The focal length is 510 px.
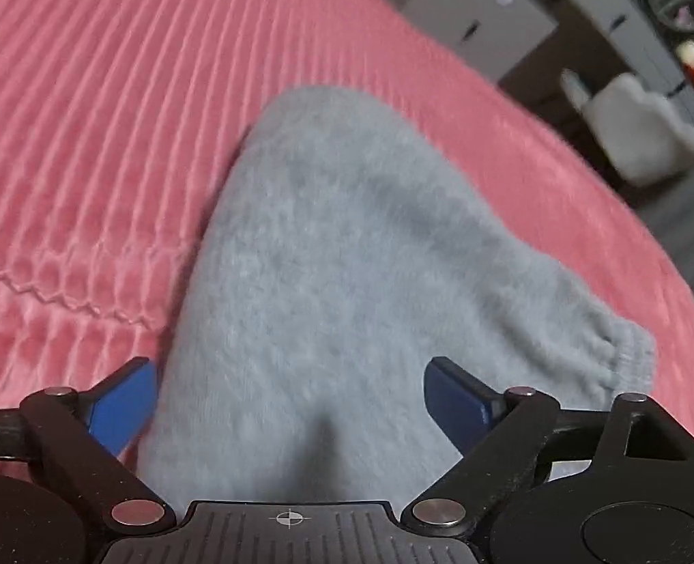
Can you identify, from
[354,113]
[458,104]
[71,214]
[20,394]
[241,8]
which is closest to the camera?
[20,394]

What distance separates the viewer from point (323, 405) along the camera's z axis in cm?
19.8

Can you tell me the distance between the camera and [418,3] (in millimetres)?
1242

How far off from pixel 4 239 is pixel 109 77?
11.8 centimetres

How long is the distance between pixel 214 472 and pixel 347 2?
449 mm

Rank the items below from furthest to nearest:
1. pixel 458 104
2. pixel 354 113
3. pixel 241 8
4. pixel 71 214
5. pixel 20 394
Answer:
pixel 458 104
pixel 241 8
pixel 354 113
pixel 71 214
pixel 20 394

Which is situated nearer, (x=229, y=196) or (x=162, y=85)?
(x=229, y=196)

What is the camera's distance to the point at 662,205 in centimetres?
156.3

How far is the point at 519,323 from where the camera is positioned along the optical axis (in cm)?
28.8

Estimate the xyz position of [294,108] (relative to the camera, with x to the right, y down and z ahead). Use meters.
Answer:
(-0.026, -0.089, 0.252)

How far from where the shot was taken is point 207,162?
259 mm

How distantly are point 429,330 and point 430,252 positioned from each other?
4.2 centimetres

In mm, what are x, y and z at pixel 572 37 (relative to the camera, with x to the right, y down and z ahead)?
(718, -729, 1328)

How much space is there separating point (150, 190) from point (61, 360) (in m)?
0.10

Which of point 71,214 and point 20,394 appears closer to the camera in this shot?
point 20,394

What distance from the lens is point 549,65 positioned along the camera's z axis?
142.5 cm

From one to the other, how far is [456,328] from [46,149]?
0.744 ft

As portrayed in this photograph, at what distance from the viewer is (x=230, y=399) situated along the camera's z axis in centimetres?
17.4

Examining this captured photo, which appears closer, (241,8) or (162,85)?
(162,85)

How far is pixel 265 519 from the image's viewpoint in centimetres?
6.3

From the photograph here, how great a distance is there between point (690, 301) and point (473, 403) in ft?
2.86

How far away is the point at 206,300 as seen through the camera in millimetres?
190

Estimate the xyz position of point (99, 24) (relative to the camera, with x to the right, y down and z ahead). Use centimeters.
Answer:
(-14.7, -15.4, 25.1)
